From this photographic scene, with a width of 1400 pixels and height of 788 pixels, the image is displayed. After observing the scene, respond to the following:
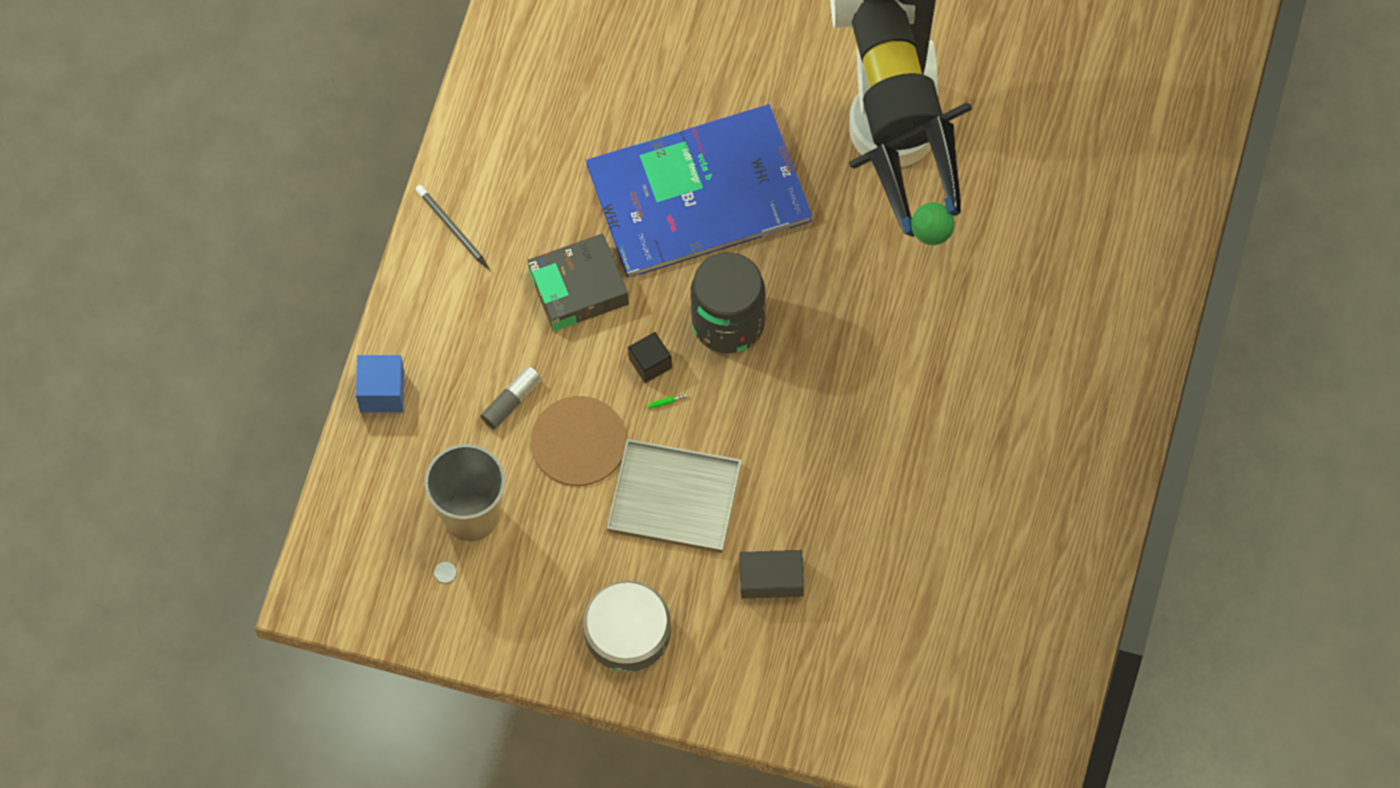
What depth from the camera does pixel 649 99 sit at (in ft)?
13.18

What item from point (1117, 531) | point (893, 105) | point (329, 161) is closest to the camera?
point (893, 105)

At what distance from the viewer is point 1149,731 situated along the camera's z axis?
438.2 cm

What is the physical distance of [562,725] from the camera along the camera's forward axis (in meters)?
4.39

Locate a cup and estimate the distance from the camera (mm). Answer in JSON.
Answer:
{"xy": [466, 490], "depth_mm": 3842}

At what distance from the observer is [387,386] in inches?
151.44

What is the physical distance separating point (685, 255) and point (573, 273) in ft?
0.39

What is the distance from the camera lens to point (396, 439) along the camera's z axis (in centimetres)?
387.2

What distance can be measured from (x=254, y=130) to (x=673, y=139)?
34.49 inches

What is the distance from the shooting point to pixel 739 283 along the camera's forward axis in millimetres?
3829

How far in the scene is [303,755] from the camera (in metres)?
4.38

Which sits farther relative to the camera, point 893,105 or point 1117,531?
point 1117,531

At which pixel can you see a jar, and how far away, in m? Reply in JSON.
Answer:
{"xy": [728, 303], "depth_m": 3.821}

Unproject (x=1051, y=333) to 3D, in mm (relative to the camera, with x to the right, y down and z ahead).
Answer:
(355, -61, 3908)

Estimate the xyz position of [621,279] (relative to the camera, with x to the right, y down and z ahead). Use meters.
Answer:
(-0.079, -0.115, 3.904)

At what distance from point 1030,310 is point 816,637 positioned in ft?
1.35

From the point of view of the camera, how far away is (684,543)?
3.82 m

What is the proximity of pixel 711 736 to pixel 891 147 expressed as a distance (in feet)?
1.98

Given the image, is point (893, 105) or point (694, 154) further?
point (694, 154)
